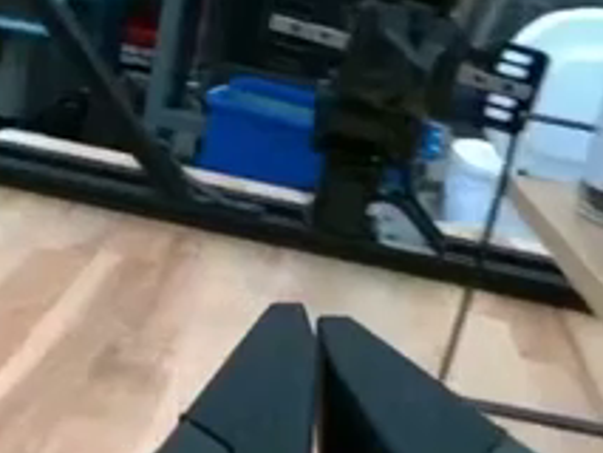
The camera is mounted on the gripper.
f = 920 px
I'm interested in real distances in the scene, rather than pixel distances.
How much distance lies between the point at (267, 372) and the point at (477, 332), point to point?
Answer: 0.610 m.
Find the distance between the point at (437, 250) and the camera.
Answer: 0.787 m.
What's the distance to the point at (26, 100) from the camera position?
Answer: 2.857 m.
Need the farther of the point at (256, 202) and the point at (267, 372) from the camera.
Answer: The point at (256, 202).
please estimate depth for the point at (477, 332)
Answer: 0.680 m.
